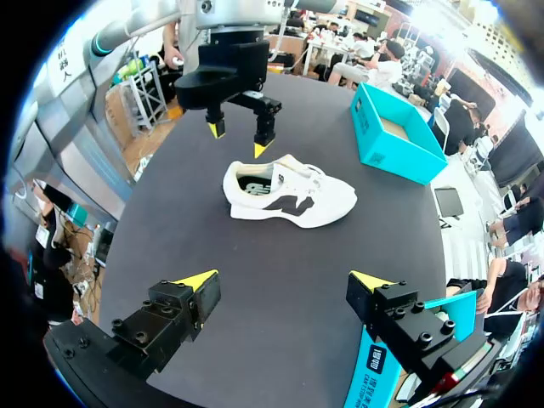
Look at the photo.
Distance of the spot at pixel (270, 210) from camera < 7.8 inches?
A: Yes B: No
B
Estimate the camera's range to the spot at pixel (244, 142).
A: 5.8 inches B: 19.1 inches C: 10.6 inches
B
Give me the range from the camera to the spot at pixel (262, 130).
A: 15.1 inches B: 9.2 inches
B
